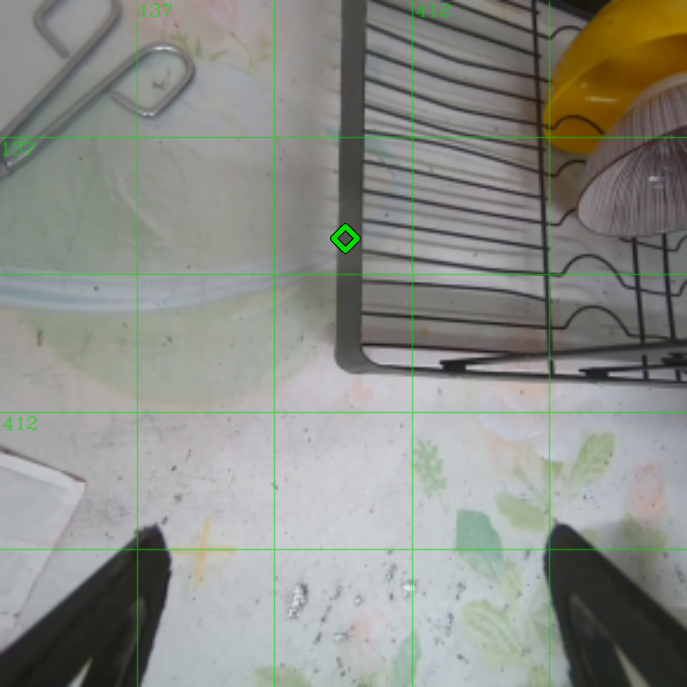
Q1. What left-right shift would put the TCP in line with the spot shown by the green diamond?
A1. Left by 0.6 cm.

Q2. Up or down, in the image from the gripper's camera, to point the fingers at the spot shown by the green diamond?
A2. Up.

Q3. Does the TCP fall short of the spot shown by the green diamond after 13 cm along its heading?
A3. Yes.

